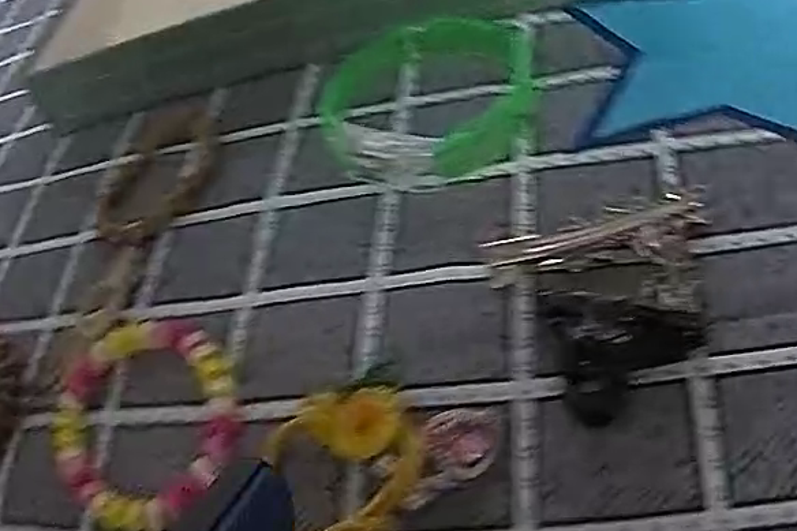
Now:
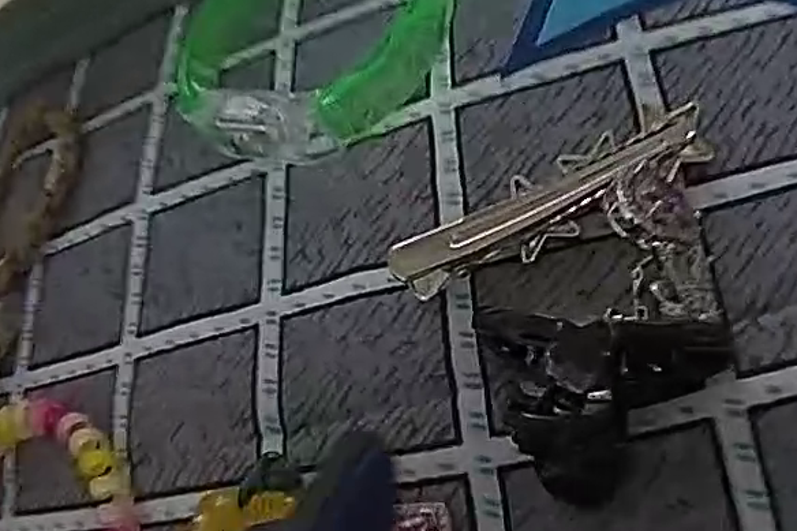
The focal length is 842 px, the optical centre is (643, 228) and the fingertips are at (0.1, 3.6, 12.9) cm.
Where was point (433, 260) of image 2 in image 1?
[507, 259]
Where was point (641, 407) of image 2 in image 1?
[638, 369]
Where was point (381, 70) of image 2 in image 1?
[479, 136]
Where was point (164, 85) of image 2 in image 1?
[296, 120]
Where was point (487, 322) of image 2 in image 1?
[543, 306]
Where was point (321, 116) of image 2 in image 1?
[432, 161]
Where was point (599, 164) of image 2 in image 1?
[631, 215]
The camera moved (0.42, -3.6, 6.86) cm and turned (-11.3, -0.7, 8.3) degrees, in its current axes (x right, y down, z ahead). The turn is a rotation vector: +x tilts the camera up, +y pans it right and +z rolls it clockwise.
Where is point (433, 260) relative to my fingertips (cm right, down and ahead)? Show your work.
In image 1: (507, 259)
Lens distortion: small
Without the rotation = (507, 259) rotated by (11.3, 0.7, -8.3) degrees = (510, 111)
Parallax in y = 111 - 260 = -149 px
Pixels from centre = 111 - 228 = -117 px
Depth = (focal length * move down - pixels from centre * move ahead) / parallax = (842 * (-3.6) - (-117) * 6.86) / (-149) = (-3031.2 - (-802.62)) / (-149) = -2228.58 / (-149) = 15.0 cm
Right of the camera = (x - centre x) * depth / focal length = (433 - 643) * 15.0 / 842 = -3.7 cm
Down from the camera = (y - centre y) * depth / focal length = (260 - 228) * 15.0 / 842 = 0.6 cm
From the fingertips = (right, down, depth) - fingertips = (-3.7, 0.6, 15.0) - (0.1, 3.6, 12.9) = (-3.8, -3.0, 2.1) cm
Would the fingertips close on that exact spot? no
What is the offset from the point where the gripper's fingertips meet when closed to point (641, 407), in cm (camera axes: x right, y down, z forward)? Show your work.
In image 1: (638, 369)
Lens distortion: small
Without the rotation = (638, 369) rotated by (11.3, 0.7, -8.3) degrees = (656, 201)
Parallax in y = 201 - 407 = -206 px
Pixels from centre = 201 - 228 = -27 px
Depth = (focal length * move down - pixels from centre * move ahead) / parallax = (842 * (-3.6) - (-27) * 6.86) / (-206) = (-3031.2 - (-185.22)) / (-206) = -2845.98 / (-206) = 13.8 cm
Right of the camera = (x - centre x) * depth / focal length = (641 - 643) * 13.8 / 842 = 0.0 cm
Down from the camera = (y - centre y) * depth / focal length = (407 - 228) * 13.8 / 842 = 2.9 cm
From the fingertips = (right, down, depth) - fingertips = (0.0, 2.9, 13.8) - (0.1, 3.6, 12.9) = (-0.1, -0.7, 0.9) cm
Would the fingertips close on that exact spot? maybe
